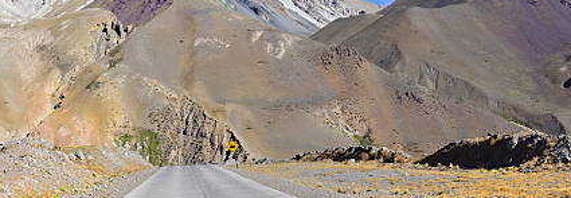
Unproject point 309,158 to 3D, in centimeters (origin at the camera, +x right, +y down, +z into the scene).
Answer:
(250, 784, 7897)

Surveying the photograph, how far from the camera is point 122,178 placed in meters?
44.8

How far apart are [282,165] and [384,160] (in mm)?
17856

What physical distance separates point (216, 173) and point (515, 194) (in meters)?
32.0

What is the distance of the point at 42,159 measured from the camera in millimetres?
31925

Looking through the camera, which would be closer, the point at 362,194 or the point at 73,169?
the point at 362,194

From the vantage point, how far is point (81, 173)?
36993 millimetres

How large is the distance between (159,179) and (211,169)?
22957 millimetres

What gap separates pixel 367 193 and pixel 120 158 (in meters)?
41.0

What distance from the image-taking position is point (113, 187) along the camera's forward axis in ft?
112

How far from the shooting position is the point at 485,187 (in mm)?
27871

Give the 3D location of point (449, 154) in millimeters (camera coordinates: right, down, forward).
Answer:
(12625, 4580, 52325)

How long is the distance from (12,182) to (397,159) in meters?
39.3

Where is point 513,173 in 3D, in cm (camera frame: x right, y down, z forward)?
(1209, 418, 3659)

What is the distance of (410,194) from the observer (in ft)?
87.2

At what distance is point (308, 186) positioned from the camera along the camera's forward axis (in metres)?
33.4

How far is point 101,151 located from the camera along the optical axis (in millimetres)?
57014

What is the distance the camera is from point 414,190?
28.8 metres

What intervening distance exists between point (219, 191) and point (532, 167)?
19.3 m
